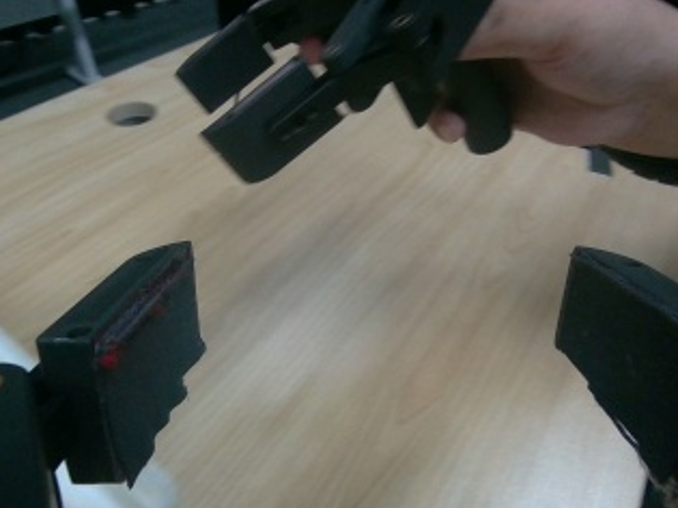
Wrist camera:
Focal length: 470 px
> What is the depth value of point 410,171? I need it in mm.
438 mm
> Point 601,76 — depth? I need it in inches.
7.3 in
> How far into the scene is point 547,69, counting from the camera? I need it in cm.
18.7 cm
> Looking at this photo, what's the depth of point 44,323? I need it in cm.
29.5 cm
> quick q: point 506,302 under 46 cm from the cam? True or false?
True
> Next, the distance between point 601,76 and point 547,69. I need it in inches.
0.8 in
